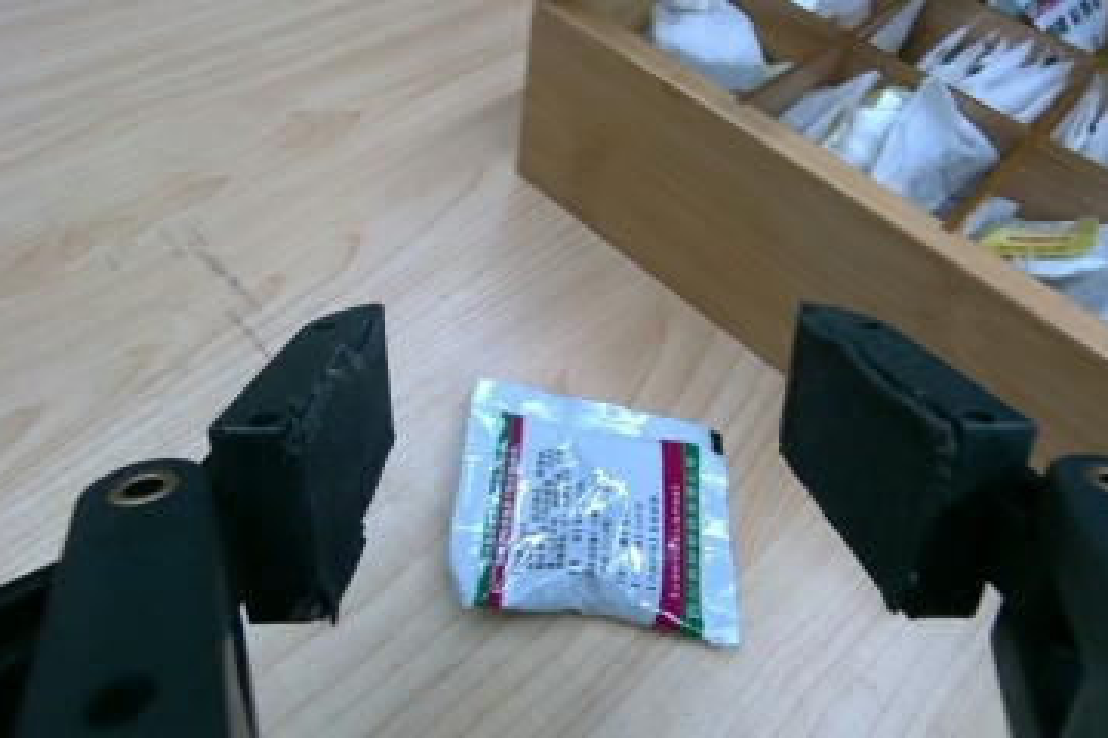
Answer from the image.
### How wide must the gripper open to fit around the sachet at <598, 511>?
8.1cm

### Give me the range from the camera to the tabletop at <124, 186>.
25.6cm

